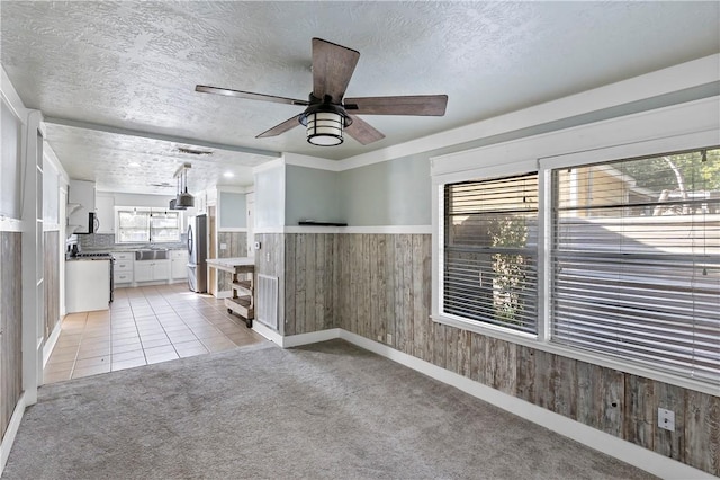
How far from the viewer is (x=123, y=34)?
182 centimetres

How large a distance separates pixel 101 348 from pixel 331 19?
470 cm

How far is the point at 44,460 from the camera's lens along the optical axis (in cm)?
227

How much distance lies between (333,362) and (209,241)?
522cm

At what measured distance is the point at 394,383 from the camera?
344 cm

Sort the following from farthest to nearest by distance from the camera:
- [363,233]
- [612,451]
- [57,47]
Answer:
[363,233] → [612,451] → [57,47]

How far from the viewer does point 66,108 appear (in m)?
2.91

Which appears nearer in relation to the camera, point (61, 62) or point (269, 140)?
point (61, 62)

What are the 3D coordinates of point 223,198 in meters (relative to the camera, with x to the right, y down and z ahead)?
(-2.88, -0.87, 7.50)

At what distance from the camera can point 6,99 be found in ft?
7.73

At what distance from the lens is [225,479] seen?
2109 mm

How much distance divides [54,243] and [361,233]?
4.23 metres

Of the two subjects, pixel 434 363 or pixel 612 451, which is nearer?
pixel 612 451

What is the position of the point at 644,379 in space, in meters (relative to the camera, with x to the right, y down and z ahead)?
(1.79, 0.88, 2.24)

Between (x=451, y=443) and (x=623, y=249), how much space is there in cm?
176

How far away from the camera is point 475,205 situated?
130 inches

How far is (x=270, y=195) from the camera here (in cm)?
488

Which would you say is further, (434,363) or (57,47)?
(434,363)

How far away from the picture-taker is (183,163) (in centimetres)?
491

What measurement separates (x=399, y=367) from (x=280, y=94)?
292 centimetres

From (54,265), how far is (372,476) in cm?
518

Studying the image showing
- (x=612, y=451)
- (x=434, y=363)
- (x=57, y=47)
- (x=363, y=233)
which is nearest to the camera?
(x=57, y=47)

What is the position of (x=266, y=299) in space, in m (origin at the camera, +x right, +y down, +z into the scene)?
(-1.31, 0.82, 4.95)
